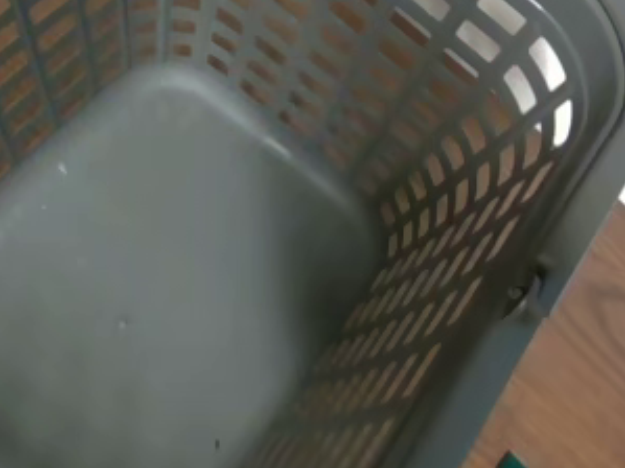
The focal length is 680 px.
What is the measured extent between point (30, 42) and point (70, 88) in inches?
2.83

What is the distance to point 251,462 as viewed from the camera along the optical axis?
1.421 feet

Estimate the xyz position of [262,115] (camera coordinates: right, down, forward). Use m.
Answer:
(-0.037, -0.090, 0.534)

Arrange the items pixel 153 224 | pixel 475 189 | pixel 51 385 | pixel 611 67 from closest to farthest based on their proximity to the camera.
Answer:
pixel 611 67
pixel 475 189
pixel 51 385
pixel 153 224

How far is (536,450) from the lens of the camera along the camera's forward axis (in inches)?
20.09

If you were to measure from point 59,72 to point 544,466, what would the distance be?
1.461ft

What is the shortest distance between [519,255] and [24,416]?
33.8 cm

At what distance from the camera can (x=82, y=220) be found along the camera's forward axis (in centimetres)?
48.5

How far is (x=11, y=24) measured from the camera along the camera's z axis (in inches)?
15.24

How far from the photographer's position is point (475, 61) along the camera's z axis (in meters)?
0.333

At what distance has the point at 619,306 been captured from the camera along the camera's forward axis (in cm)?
57.7

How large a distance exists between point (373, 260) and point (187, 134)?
0.556ft

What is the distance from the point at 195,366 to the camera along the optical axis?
0.468 metres

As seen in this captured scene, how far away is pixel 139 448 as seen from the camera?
441 mm

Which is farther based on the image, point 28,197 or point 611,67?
point 28,197

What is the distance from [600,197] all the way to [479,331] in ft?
0.217

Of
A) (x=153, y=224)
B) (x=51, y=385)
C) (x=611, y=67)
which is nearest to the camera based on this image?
(x=611, y=67)

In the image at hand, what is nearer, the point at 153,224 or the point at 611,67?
the point at 611,67

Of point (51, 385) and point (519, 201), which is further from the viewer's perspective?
point (51, 385)

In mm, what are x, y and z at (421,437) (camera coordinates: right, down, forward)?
(33, 61, 199)

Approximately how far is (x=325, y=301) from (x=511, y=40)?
0.255 meters

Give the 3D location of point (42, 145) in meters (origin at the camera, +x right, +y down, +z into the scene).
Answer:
(-0.183, -0.060, 0.485)

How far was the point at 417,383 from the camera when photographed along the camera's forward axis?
253 mm
